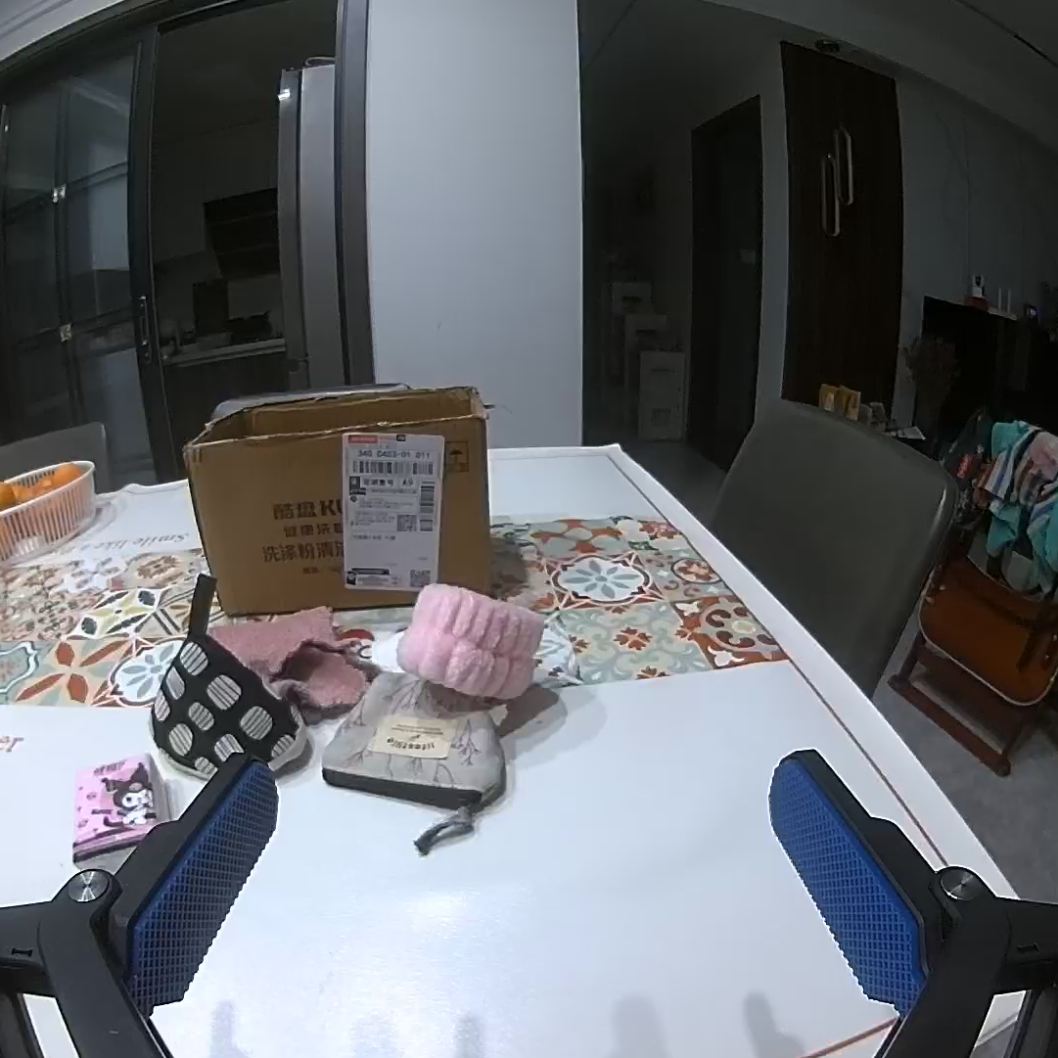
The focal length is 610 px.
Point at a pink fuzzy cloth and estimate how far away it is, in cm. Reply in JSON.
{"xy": [477, 645], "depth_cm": 31.1}
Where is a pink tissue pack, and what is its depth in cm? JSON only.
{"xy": [118, 795], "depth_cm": 24.6}
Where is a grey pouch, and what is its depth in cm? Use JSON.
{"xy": [423, 742], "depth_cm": 31.3}
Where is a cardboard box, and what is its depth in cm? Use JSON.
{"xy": [265, 473], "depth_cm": 40.8}
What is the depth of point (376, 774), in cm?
29.6
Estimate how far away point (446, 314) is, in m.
1.517
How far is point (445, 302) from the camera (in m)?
1.502
